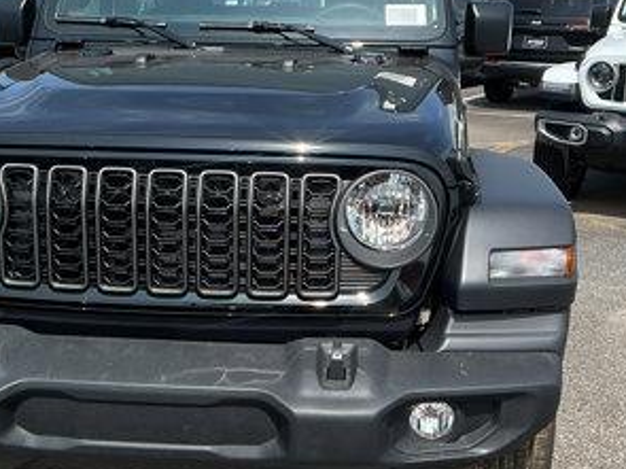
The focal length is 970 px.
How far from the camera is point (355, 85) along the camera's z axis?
112 inches

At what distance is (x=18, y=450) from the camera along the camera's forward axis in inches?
88.4

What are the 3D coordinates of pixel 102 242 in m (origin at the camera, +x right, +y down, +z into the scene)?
(-0.52, 0.02, 2.39)

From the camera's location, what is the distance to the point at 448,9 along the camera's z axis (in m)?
3.70

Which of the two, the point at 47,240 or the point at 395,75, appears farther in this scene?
the point at 395,75

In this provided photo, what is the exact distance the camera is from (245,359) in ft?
7.49

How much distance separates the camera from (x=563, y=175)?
26.1ft

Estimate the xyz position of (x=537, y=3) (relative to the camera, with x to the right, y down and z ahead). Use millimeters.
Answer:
(3012, -3110, 13355)

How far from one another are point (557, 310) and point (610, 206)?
224 inches

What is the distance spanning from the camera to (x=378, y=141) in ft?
7.78

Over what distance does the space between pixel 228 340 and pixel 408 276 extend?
482mm

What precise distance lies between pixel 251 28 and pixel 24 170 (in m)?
1.34

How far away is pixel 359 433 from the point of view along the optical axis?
2174 millimetres

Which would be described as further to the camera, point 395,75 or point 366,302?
point 395,75

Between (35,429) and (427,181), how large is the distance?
43.8 inches

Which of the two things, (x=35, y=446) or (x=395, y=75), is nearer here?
(x=35, y=446)

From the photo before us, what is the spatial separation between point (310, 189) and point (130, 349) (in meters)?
0.58

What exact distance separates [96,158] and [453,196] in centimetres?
89

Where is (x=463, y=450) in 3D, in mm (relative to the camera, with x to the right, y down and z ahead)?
(358, 517, 2338)

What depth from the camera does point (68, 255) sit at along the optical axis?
241cm

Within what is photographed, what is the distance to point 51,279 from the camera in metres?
2.42
